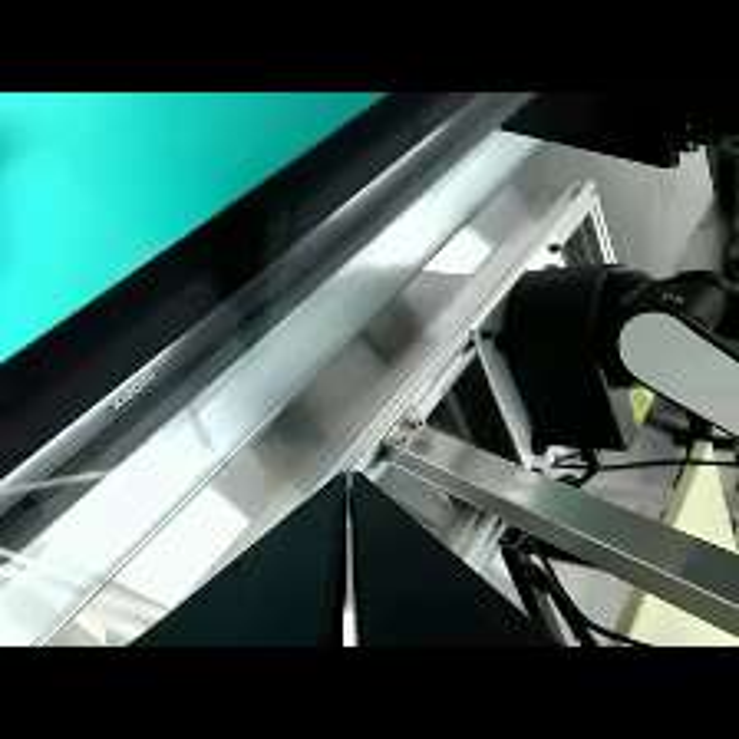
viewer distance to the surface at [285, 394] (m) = 0.458
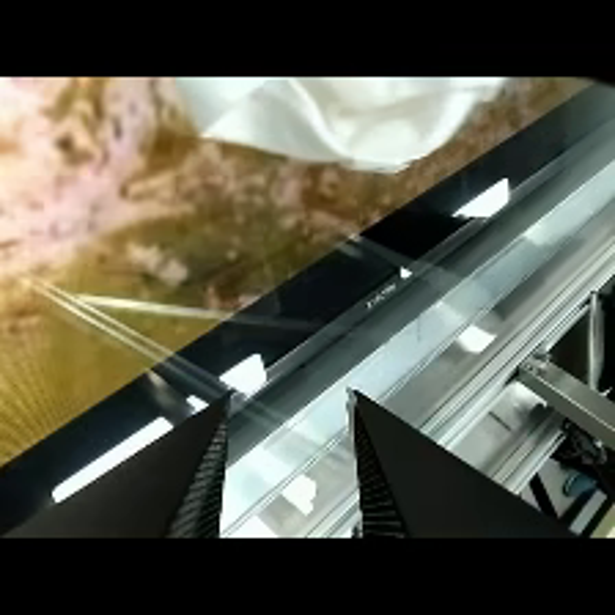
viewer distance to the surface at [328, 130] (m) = 0.373
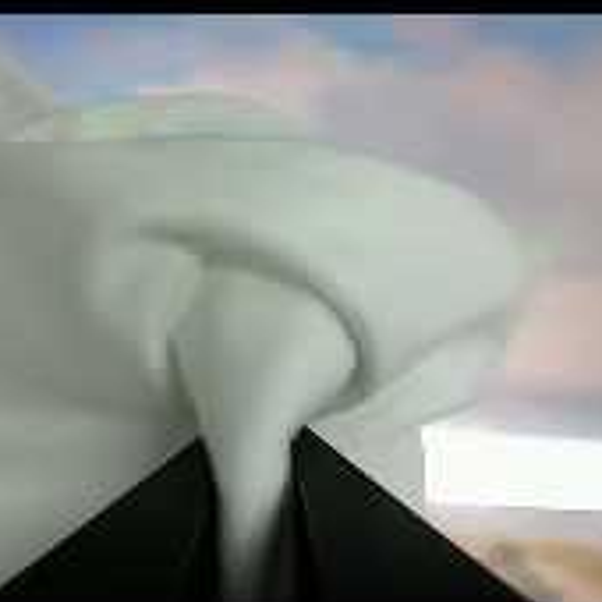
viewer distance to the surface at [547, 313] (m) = 0.377
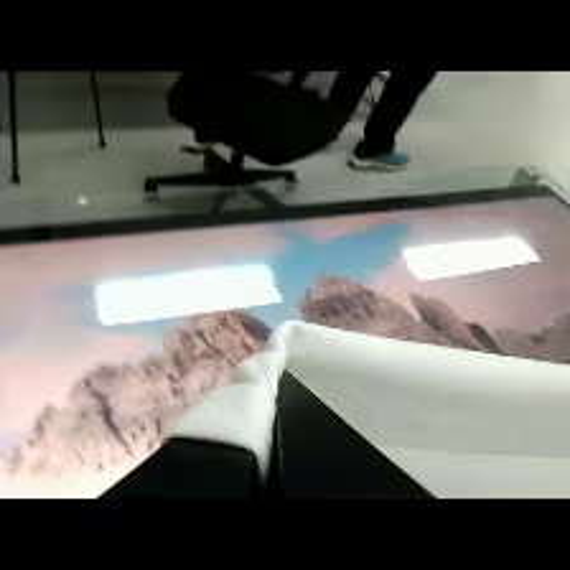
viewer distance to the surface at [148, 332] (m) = 0.903
